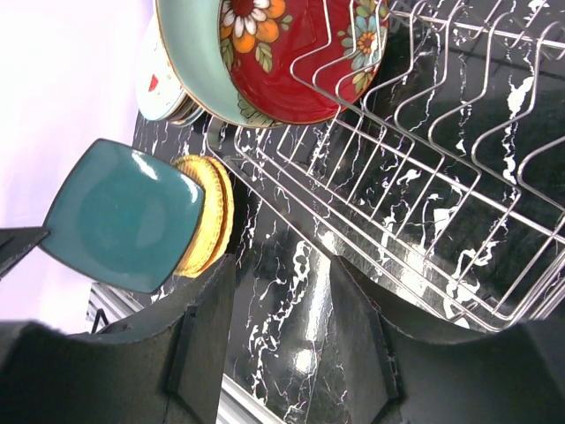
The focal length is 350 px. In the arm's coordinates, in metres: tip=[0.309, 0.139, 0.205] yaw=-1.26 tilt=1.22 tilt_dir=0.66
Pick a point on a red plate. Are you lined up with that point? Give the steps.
Red plate: pixel (263, 33)
Going straight down, the gripper lands at: (441, 272)
Error right in the picture ≈ -0.087 m
Error up in the picture ≈ 0.207 m
Picture right, in the arm's axes = (cos(yaw), sin(yaw)) = (cos(-1.26), sin(-1.26)) = (0.306, -0.952)
Picture up, in the arm's axes = (-sin(yaw), cos(yaw)) = (0.952, 0.306)
Move = error right × picture right + error up × picture up = -0.087 × (0.306, -0.952) + 0.207 × (0.952, 0.306) = (0.170, 0.146) m
Target = tip + move = (0.309, 0.139) + (0.170, 0.146) = (0.479, 0.285) m
Distance to move = √(0.170² + 0.146²) = 0.224 m
Lined up (within 0.02 m)? 0.224 ≥ 0.02, so no
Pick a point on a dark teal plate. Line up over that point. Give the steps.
Dark teal plate: pixel (122, 218)
Going straight down, the gripper lands at: (441, 272)
Error right in the picture ≈ -0.377 m
Error up in the picture ≈ 0.085 m
Picture right, in the arm's axes = (cos(yaw), sin(yaw)) = (cos(-1.26), sin(-1.26)) = (0.306, -0.952)
Picture up, in the arm's axes = (-sin(yaw), cos(yaw)) = (0.952, 0.306)
Move = error right × picture right + error up × picture up = -0.377 × (0.306, -0.952) + 0.085 × (0.952, 0.306) = (-0.034, 0.385) m
Target = tip + move = (0.309, 0.139) + (-0.034, 0.385) = (0.275, 0.524) m
Distance to move = √((-0.034)² + 0.385²) = 0.386 m
Lined up to begin with (within 0.02 m)? 0.386 ≥ 0.02, so no
